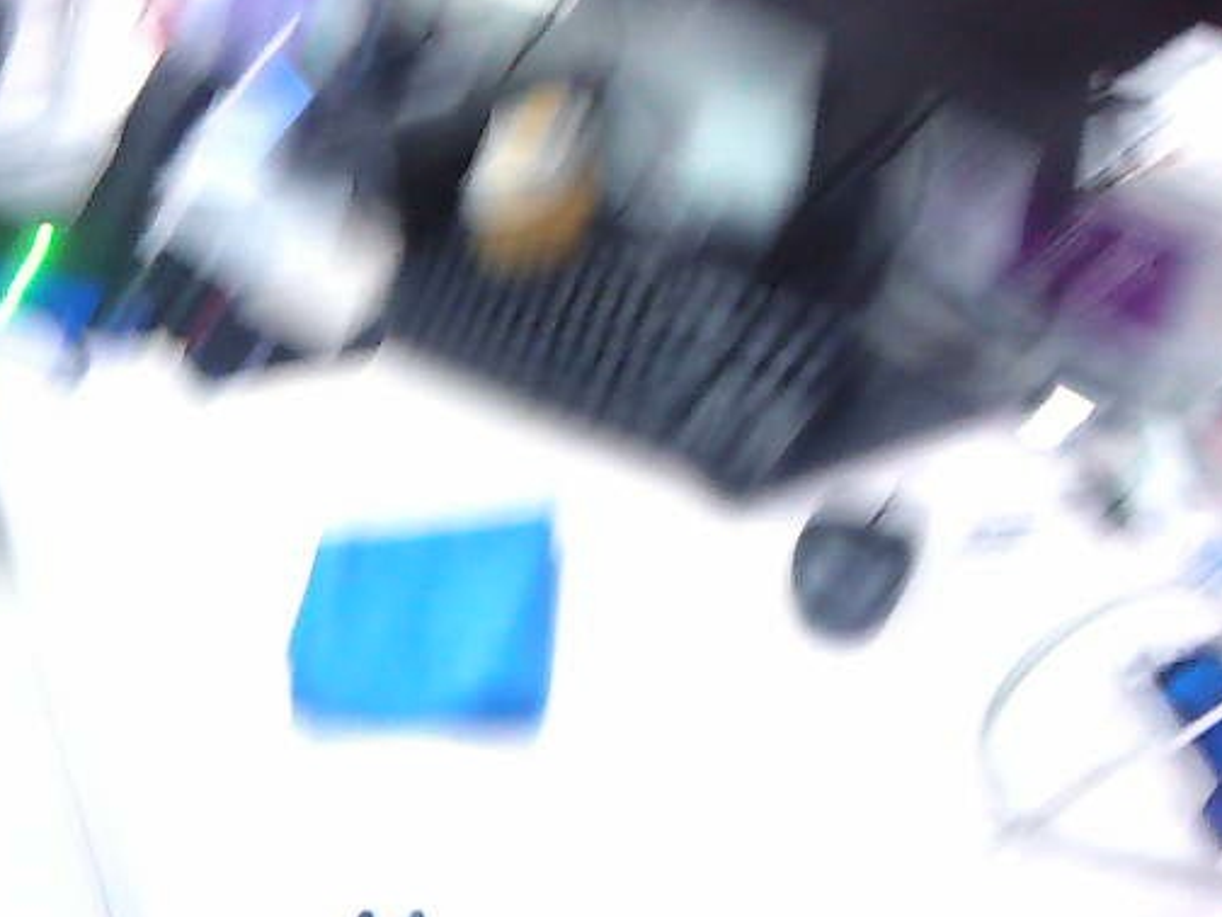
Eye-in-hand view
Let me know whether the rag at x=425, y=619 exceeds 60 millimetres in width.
Yes.
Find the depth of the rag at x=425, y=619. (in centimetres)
Close to 60.3 centimetres.
